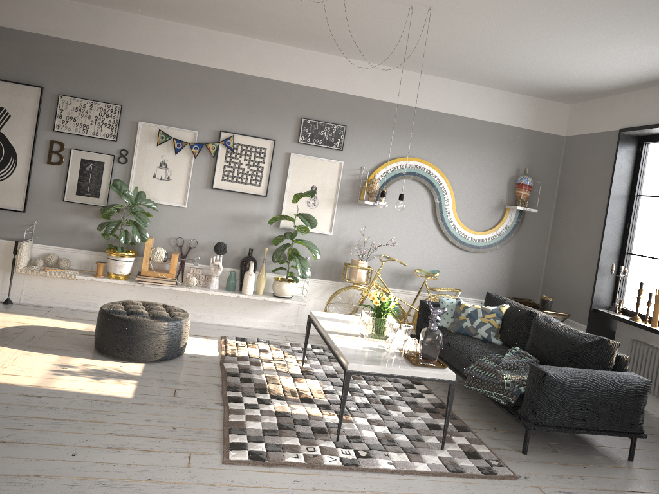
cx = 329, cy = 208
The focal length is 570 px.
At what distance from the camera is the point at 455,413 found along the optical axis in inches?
171

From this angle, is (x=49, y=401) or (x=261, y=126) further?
(x=261, y=126)

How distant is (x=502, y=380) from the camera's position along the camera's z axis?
3970 millimetres

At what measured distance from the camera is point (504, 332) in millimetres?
5171

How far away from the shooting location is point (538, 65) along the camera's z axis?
17.3 feet

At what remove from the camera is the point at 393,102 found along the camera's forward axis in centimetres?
624

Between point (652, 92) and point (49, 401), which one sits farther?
point (652, 92)

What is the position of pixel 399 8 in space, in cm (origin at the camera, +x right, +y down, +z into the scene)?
(53, -153, 435)

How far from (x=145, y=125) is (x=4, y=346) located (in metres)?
2.44

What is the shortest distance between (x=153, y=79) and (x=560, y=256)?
4.80m

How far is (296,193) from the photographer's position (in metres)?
6.06

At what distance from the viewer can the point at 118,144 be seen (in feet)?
18.7

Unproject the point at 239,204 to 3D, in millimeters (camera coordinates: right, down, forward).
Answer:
(-941, -41, 5969)

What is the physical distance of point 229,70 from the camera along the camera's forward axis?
5.88 m

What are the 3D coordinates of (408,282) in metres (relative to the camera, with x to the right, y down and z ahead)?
(0.89, 0.84, 6.38)

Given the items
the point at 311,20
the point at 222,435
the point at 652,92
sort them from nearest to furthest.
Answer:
the point at 222,435
the point at 311,20
the point at 652,92

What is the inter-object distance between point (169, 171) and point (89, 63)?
130 centimetres

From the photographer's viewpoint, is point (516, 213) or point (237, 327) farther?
point (516, 213)

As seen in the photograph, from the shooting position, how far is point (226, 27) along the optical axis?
564 cm

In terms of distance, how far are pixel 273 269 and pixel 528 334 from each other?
2.62m

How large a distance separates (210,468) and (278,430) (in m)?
0.63

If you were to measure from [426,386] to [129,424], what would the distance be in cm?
260

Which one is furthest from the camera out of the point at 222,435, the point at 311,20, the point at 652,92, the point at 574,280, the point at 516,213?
the point at 516,213
